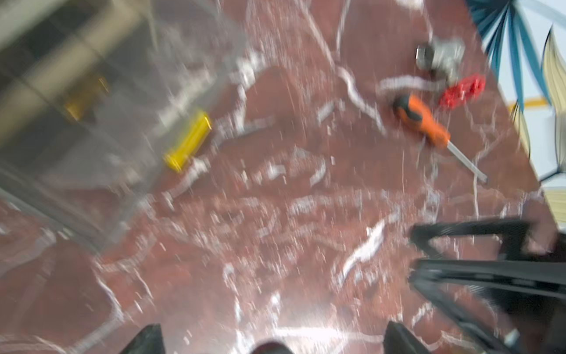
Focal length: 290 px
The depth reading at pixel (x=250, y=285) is 339 millimeters.
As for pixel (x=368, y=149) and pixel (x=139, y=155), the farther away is pixel (x=368, y=149).
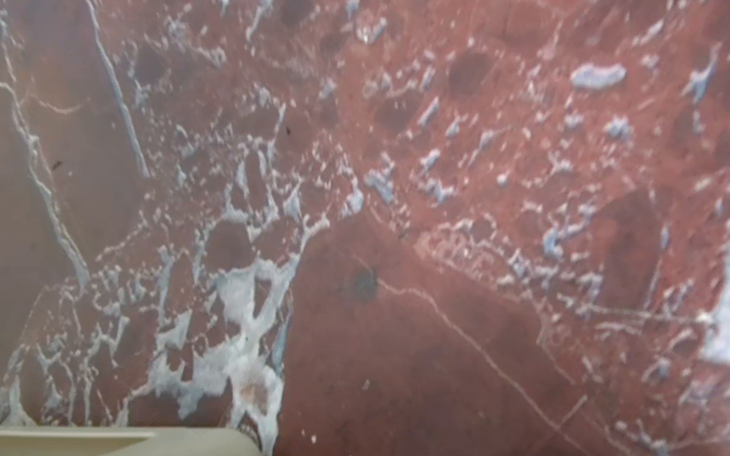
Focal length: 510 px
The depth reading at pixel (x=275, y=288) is 140 millimeters.
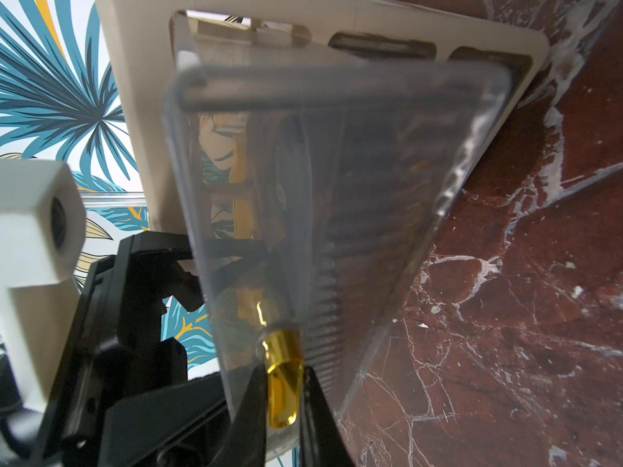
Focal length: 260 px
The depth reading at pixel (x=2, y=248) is 62 millimeters.
